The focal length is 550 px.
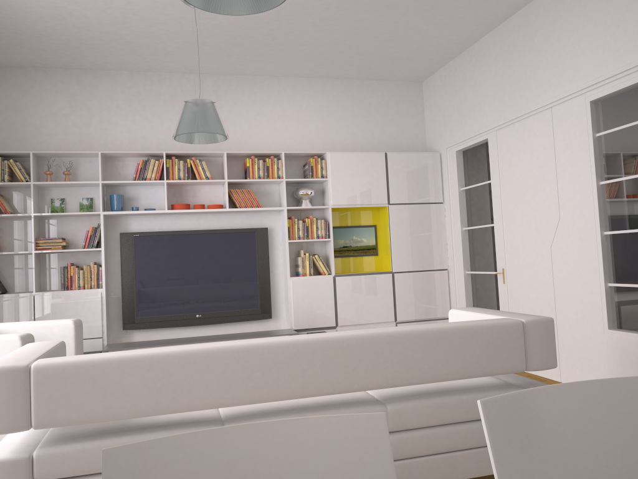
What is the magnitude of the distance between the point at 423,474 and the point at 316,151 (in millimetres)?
4876

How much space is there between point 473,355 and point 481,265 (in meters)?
4.34

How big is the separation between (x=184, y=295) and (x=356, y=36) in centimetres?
339

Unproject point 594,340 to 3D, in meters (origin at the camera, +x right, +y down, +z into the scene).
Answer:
(2.26, 0.92, 4.53)

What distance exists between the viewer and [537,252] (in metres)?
5.20

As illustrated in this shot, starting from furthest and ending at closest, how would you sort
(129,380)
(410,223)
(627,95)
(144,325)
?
(410,223) → (144,325) → (627,95) → (129,380)

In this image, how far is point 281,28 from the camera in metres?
5.46

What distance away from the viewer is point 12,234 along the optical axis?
5907 mm

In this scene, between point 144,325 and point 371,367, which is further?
point 144,325

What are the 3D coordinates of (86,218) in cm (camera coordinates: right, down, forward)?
(-257, -10, 611)

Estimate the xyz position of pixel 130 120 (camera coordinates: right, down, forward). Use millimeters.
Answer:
(-2179, -1246, 6387)

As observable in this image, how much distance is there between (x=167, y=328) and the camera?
6.25 metres

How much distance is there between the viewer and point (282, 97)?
6875 millimetres

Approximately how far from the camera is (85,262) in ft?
19.9

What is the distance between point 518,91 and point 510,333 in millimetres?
3393

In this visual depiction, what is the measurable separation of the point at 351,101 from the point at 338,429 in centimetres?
646

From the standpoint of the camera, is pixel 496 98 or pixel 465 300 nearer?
pixel 496 98

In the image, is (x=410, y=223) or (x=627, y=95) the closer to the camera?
(x=627, y=95)

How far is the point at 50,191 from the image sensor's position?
604 centimetres

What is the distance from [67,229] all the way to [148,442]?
5.74 metres

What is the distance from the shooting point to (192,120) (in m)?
4.39

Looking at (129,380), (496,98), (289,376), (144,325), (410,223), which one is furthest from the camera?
(410,223)

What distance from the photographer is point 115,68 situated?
20.7ft
